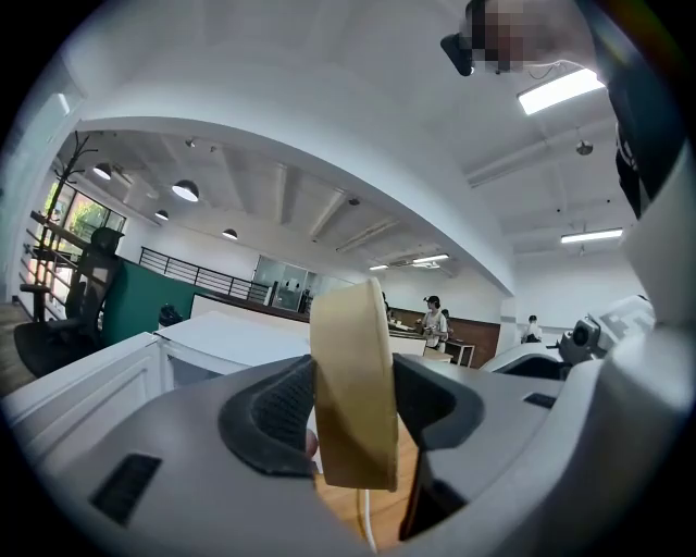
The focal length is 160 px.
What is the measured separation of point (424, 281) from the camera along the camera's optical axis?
5190mm

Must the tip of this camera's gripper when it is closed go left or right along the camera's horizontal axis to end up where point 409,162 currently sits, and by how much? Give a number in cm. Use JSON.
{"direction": "right", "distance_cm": 61.9}

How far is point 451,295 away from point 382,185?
4.325m

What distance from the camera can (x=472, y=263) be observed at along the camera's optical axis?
2.004m

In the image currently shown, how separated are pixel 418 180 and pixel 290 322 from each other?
1739mm

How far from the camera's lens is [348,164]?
3.719 ft

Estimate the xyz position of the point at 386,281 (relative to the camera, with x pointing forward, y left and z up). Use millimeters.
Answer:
(6465, -1527, -140)

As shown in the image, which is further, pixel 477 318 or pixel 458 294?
pixel 458 294

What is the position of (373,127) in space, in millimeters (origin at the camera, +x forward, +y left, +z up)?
(1270, -246, 1474)

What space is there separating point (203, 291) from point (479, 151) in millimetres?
3318

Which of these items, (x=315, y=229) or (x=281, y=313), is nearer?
(x=281, y=313)

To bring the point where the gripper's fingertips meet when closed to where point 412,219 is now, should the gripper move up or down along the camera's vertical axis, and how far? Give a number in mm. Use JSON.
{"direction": "up", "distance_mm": 626}

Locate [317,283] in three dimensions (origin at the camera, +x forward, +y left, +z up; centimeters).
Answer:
(637.0, 123.6, -22.3)

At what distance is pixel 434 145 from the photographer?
165.2 centimetres

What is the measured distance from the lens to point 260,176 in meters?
3.227

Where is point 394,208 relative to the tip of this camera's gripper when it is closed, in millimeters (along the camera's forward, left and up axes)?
(1305, -413, 693)

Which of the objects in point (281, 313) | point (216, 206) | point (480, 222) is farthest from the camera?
point (216, 206)

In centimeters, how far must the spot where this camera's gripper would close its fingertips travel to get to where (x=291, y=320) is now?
94.8

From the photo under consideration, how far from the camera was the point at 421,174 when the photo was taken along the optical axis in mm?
1493

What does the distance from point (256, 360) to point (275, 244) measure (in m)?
6.115

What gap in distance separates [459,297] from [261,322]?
193.25 inches

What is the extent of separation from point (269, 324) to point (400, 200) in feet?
4.588

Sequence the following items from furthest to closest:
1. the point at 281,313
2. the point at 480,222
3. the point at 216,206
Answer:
the point at 216,206
the point at 480,222
the point at 281,313

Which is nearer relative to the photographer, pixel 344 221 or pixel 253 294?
pixel 344 221

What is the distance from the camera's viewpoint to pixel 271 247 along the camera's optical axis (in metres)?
5.633

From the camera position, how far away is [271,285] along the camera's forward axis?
19.400 ft

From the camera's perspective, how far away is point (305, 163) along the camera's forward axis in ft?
3.621
